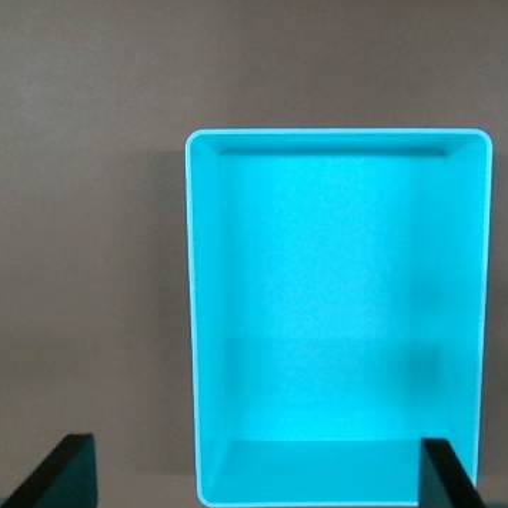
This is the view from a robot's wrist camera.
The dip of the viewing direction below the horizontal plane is 81°.
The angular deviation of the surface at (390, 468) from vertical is 6°.
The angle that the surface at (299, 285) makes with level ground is 0°.
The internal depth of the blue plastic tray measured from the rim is 8 centimeters.
